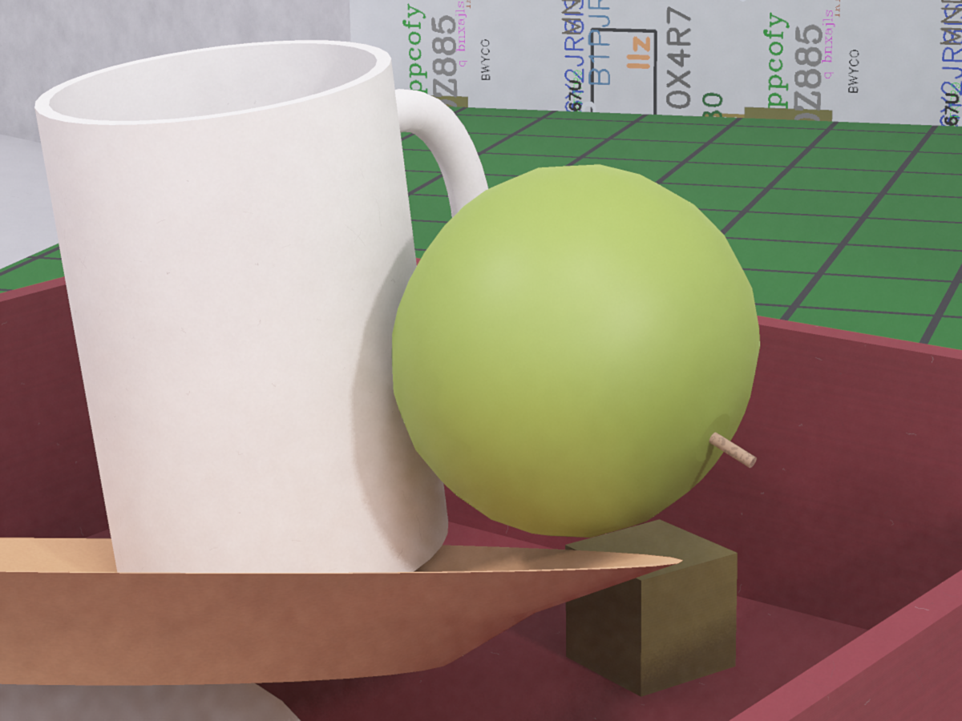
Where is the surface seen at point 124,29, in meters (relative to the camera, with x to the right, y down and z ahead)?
(-0.776, -0.722, 4.869)

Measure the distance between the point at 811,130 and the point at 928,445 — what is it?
71.1 centimetres

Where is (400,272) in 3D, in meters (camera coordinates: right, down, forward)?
(-0.017, -0.019, 0.485)

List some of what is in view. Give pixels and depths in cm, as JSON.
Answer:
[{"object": "block", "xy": [657, 612], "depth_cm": 50.6}]

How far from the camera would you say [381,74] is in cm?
47.3

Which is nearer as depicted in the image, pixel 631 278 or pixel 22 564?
pixel 631 278

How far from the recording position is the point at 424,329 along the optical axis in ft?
1.486

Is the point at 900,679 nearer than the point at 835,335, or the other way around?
the point at 900,679

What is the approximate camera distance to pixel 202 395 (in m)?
0.468

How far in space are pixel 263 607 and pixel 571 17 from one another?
0.959m

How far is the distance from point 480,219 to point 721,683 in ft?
0.431

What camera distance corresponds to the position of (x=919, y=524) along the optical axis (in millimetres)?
528

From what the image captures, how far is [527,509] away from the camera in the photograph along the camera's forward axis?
1.498 ft

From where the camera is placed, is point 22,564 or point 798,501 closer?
point 22,564

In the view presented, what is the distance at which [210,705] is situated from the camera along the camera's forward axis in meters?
0.464

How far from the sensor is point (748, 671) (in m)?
0.521

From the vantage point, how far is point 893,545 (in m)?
0.534

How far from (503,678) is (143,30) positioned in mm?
4430
